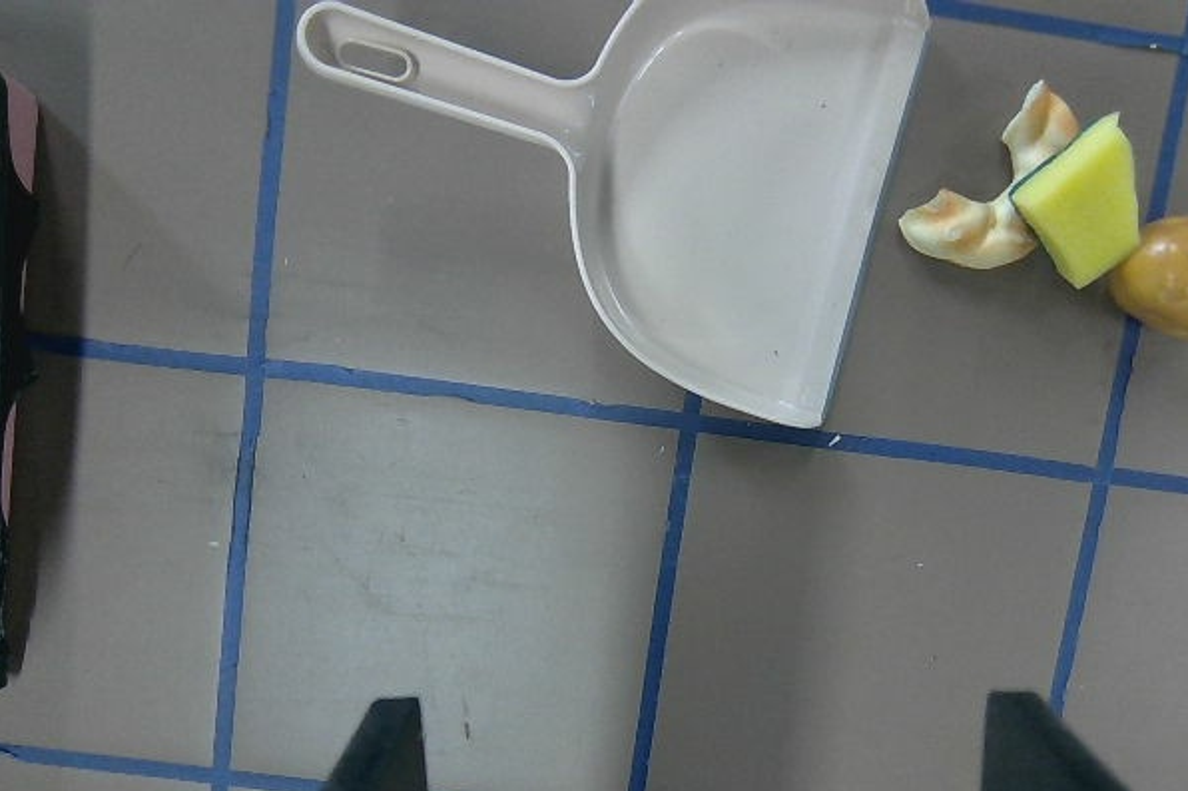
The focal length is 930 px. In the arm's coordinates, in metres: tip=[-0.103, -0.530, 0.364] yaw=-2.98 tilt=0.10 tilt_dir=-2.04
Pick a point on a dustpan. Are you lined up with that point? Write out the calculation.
Dustpan: at (750, 198)
Spot straight below the gripper: (632, 465)
Offset right in the picture ≈ 0.066 m
Offset up in the picture ≈ 0.144 m
Picture right, in the arm's axes = (cos(yaw), sin(yaw)) = (cos(-2.98), sin(-2.98)) = (-0.987, -0.161)
Picture up, in the arm's axes = (-sin(yaw), cos(yaw)) = (0.161, -0.987)
Move = offset right × picture right + offset up × picture up = 0.066 × (-0.987, -0.161) + 0.144 × (0.161, -0.987) = (-0.042, -0.153) m
Goal = tip + move = (-0.103, -0.530) + (-0.042, -0.153) = (-0.145, -0.683) m
Distance to move = √((-0.042)² + (-0.153)²) = 0.159 m
Lined up (within 0.02 m)? 0.159 ≥ 0.02, so no
